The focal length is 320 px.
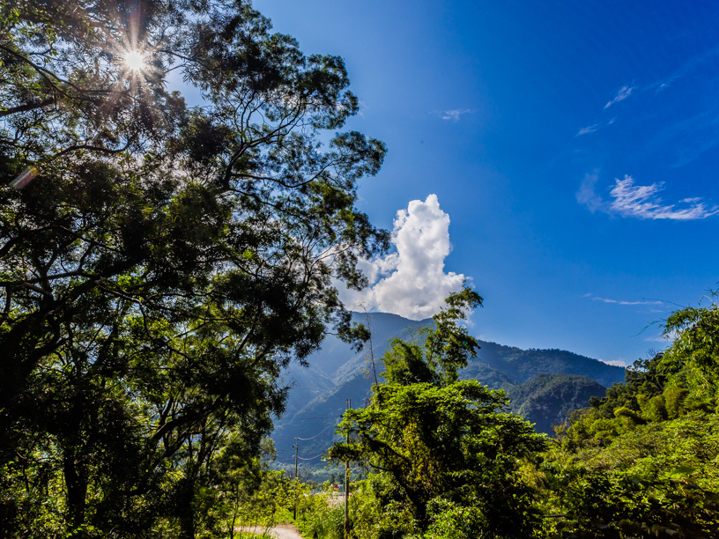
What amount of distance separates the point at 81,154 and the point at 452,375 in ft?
38.0

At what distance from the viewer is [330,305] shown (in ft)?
27.6

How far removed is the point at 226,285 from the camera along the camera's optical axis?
593cm

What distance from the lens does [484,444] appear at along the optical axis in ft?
15.9

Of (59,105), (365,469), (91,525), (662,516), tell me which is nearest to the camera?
(662,516)

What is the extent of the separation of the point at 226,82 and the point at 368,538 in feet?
34.7

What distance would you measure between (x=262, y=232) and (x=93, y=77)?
371cm

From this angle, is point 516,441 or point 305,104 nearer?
point 516,441

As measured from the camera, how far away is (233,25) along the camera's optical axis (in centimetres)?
635

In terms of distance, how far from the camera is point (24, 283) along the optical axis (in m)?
4.07

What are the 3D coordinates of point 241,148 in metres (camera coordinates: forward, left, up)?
(7.19, 2.56, 2.68)

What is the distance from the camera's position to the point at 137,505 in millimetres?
4627

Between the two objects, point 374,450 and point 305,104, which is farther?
point 305,104

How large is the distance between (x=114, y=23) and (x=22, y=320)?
15.2 ft

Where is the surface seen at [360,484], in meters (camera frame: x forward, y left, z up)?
(9.24, -0.09, -6.26)

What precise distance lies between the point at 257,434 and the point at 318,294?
3.70 metres

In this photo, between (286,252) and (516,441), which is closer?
(516,441)

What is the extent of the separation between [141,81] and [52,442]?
19.0ft

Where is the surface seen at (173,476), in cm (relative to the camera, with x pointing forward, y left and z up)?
(568, 315, -355)

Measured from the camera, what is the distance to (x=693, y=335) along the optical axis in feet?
13.1

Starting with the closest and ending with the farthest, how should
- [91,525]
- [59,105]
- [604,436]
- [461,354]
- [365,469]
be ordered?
1. [91,525]
2. [59,105]
3. [365,469]
4. [461,354]
5. [604,436]

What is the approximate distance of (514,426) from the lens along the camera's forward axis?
4.82 meters

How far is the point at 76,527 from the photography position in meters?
3.83
